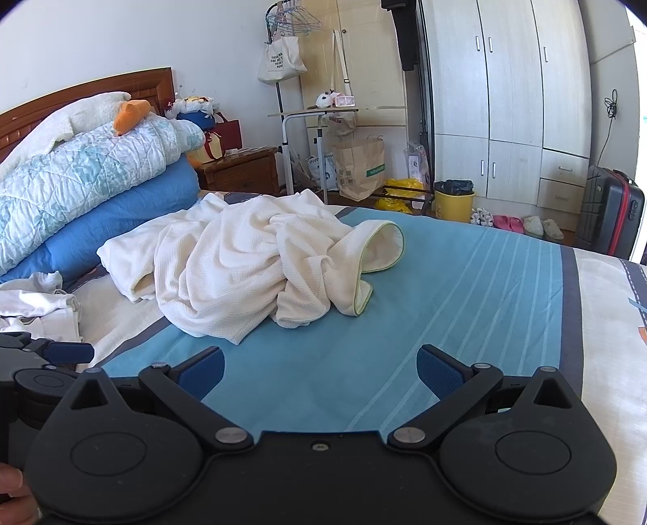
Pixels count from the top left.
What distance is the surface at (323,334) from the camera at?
The surface at (323,334) sits about 34.2 cm away.
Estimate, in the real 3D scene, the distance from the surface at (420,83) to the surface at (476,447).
Around 190.8 cm, point to point.
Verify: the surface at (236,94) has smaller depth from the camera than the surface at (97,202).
no
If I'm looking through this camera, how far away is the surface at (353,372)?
It's roughly 28.7 cm from the lens.
